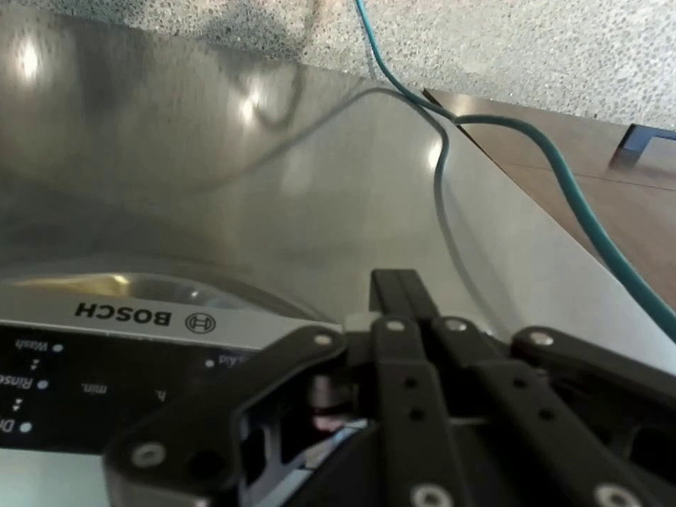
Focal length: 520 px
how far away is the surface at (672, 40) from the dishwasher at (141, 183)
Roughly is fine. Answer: 950 millimetres
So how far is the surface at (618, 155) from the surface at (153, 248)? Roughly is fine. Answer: 666 millimetres
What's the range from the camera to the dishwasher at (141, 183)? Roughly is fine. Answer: 323 millimetres
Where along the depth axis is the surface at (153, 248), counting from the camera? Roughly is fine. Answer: 264 millimetres
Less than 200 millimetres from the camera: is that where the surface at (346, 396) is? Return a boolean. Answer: true
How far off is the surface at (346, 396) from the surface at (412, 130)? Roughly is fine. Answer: 507 millimetres
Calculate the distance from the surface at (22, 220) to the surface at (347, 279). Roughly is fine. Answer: 173 millimetres
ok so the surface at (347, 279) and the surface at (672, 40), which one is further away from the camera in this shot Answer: the surface at (672, 40)
